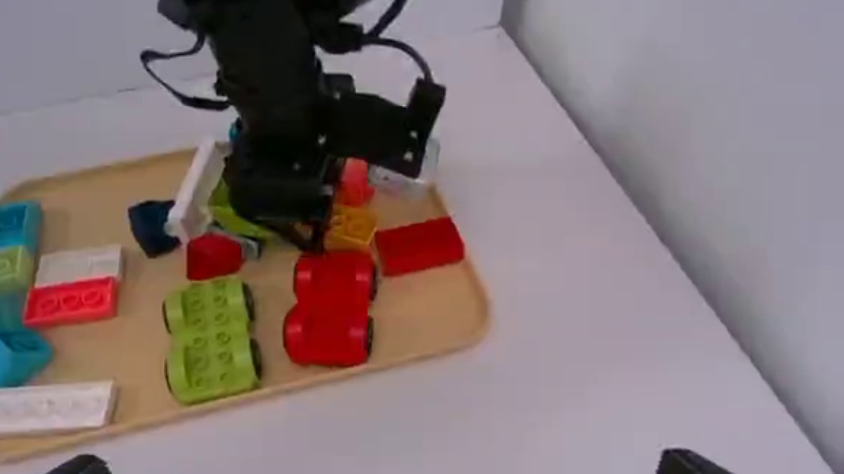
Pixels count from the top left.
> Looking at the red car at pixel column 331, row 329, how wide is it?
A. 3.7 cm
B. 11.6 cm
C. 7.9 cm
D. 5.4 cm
D
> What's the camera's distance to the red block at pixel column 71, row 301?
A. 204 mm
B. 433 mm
B
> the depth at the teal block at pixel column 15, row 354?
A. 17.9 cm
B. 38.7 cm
B
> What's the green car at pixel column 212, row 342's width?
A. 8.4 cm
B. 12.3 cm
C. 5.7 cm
C
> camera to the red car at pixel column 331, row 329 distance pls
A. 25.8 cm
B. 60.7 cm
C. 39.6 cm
C
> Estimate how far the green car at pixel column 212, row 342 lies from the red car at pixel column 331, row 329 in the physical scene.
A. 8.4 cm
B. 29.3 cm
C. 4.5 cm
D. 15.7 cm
A
